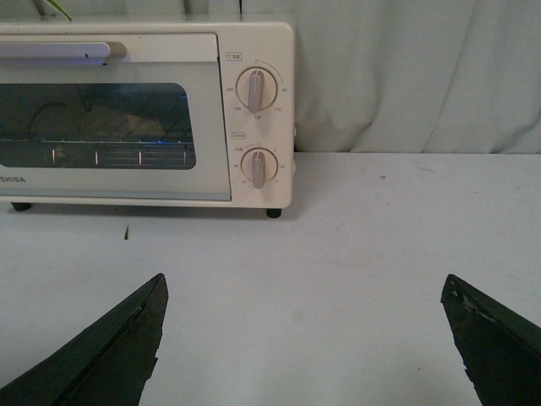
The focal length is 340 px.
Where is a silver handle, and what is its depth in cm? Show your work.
Position in the image: (19, 52)
Endpoints: (62, 42), (62, 64)
Apparent span = 64 - 42 = 22 px
Physical span ~ 1.7 cm
Distance from the camera = focal length * physical span / apparent span = 340 * 1.7 / 22 = 26.3 cm
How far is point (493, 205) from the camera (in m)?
0.42
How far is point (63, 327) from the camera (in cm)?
26.7
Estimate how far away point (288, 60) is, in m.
0.28
